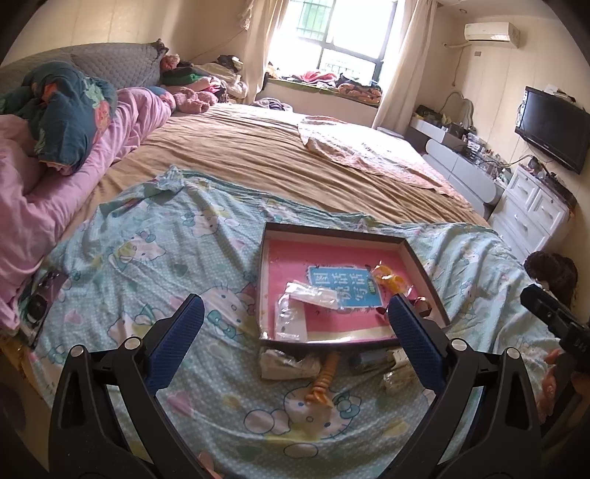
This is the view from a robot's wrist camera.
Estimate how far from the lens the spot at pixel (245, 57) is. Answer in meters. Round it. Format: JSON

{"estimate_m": 1.9}

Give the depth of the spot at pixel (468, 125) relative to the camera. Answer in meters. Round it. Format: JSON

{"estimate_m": 1.7}

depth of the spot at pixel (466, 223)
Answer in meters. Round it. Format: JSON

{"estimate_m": 0.6}

